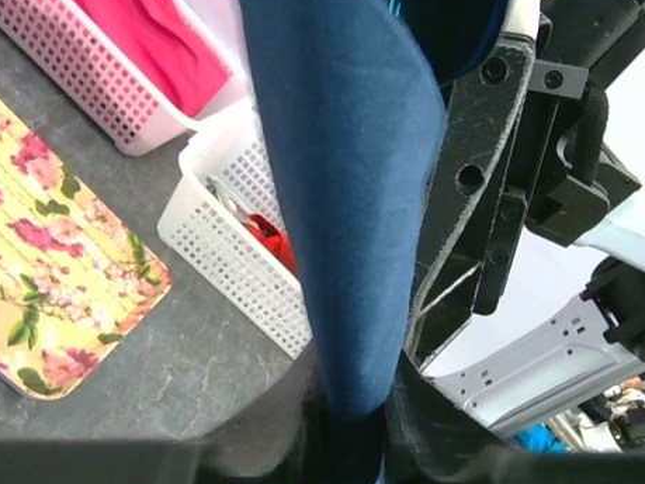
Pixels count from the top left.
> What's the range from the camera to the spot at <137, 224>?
0.62m.
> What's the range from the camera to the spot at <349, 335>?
0.09m.
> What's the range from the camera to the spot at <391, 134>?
0.07m.
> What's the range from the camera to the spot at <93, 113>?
0.65m.
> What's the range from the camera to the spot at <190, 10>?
0.80m.
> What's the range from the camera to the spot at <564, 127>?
0.26m.
